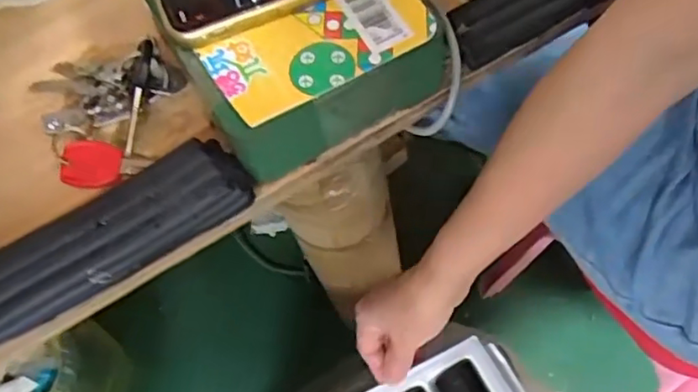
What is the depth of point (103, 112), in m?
0.34
